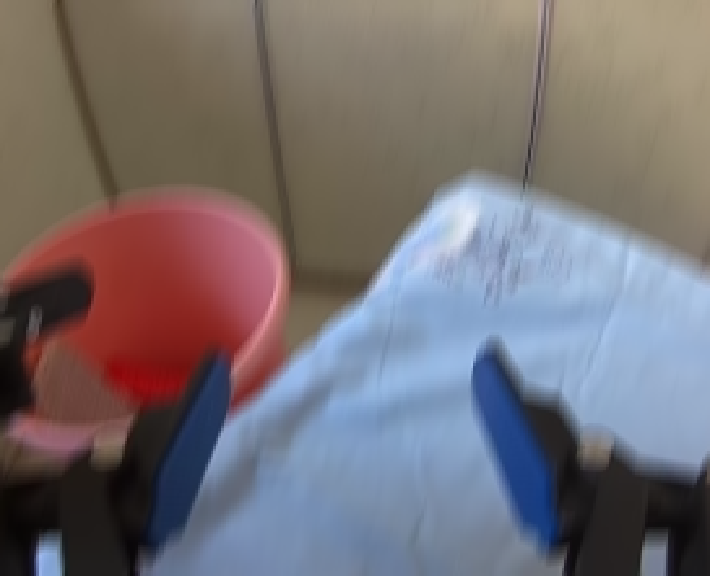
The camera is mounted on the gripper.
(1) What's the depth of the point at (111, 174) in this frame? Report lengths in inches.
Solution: About 32.5 inches
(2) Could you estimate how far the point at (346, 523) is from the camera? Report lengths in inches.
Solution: About 7.1 inches
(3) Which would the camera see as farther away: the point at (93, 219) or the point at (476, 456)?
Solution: The point at (93, 219)
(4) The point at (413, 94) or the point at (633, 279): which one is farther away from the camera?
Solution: The point at (413, 94)
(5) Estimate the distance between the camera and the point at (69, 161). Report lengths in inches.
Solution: About 28.3 inches
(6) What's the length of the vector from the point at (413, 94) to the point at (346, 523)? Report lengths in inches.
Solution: About 23.0 inches
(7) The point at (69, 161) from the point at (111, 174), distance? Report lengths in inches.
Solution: About 4.4 inches
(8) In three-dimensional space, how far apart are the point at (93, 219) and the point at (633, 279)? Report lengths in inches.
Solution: About 15.5 inches
